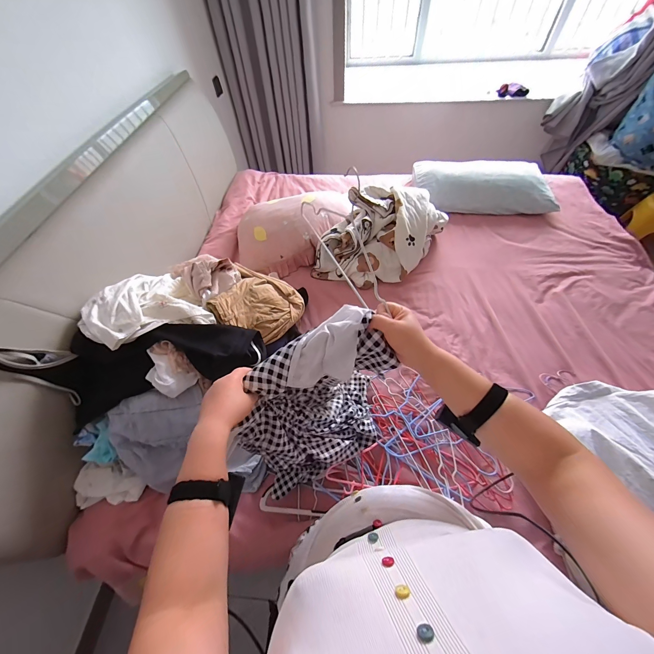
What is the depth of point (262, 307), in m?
0.861
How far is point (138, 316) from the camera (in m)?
0.748
